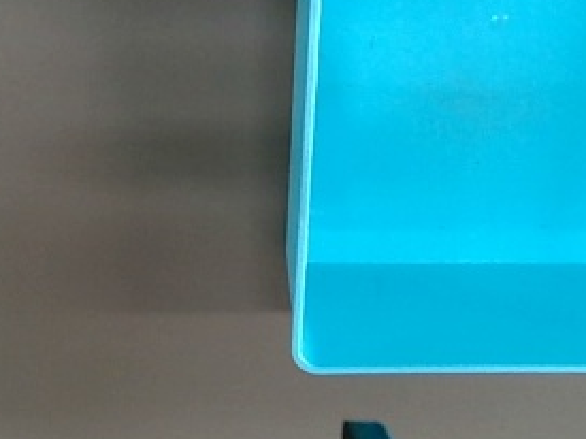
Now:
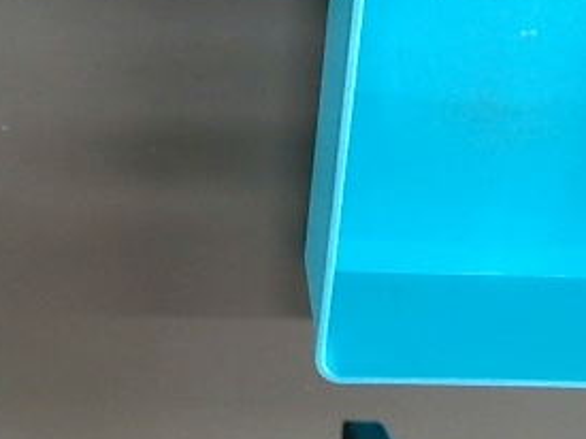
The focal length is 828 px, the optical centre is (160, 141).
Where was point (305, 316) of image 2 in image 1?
[287, 309]
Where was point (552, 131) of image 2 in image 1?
[529, 116]
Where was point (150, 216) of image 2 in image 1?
[130, 214]
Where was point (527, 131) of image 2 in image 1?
[504, 117]
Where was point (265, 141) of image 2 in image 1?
[241, 136]
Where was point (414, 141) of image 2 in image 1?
[390, 131]
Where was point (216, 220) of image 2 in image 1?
[195, 216]
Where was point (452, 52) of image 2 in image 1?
[424, 40]
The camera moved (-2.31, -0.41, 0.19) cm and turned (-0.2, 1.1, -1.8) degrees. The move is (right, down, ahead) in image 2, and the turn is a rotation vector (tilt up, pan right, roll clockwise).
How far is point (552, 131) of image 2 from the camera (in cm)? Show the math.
In image 1: (529, 116)
Lens distortion: small
Without the rotation = (529, 116) rotated by (0.2, -1.1, 1.8) degrees = (511, 125)
Parallax in x = 511 - 552 = -41 px
Pixels from centre = 511 - 160 = 351 px
Depth = (focal length * move right - pixels from centre * move ahead) / parallax = (828 * (-2.31) - 351 * 0.19) / (-41) = (-1912.68 - 66.69) / (-41) = -1979.37 / (-41) = 48.3 cm
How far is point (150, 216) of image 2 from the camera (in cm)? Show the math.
In image 1: (130, 214)
Lens distortion: small
Without the rotation = (130, 214) rotated by (0.2, -1.1, 1.8) degrees = (112, 210)
Parallax in x = 112 - 150 = -38 px
Pixels from centre = 112 - 160 = -48 px
Depth = (focal length * move right - pixels from centre * move ahead) / parallax = (828 * (-2.31) - (-48) * 0.19) / (-38) = (-1912.68 - (-9.12)) / (-38) = -1903.56 / (-38) = 50.1 cm
